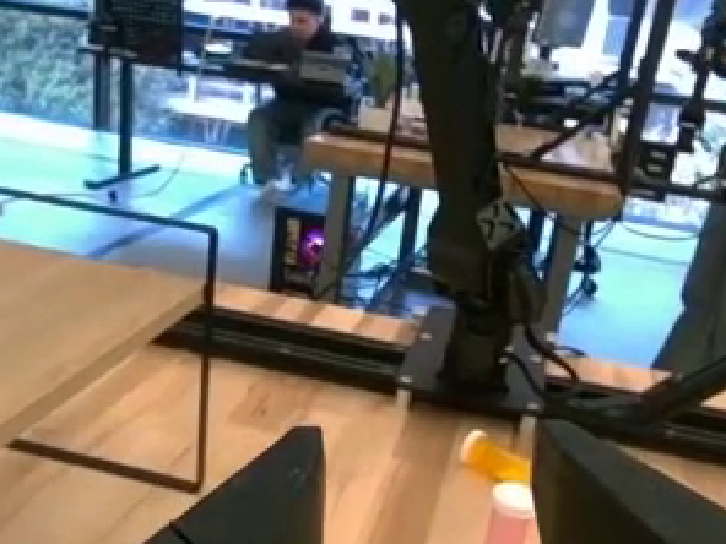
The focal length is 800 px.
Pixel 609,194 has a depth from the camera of 1.9 m.
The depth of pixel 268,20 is 4.0 m.
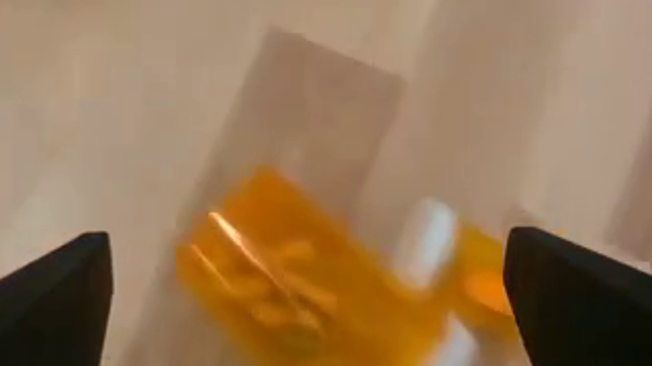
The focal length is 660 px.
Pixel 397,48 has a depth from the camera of 0.2 m.
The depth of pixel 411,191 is 0.2 m.
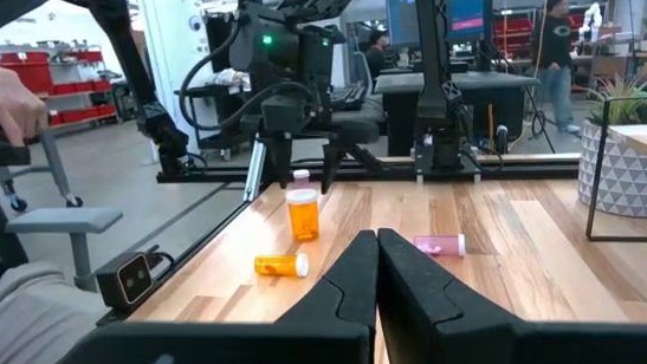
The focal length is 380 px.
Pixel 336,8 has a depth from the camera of 0.5 m.
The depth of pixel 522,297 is 0.4 m.
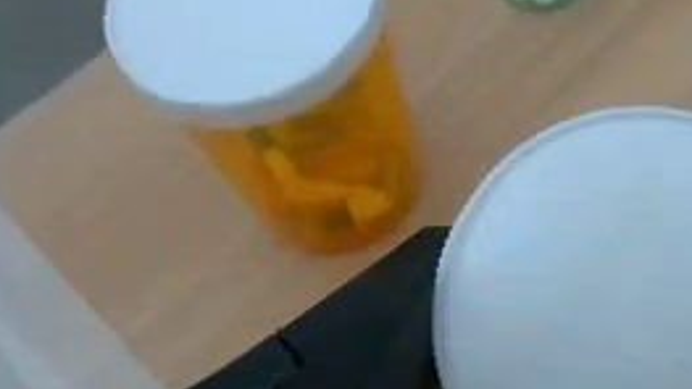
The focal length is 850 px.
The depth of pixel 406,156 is 0.2 m.
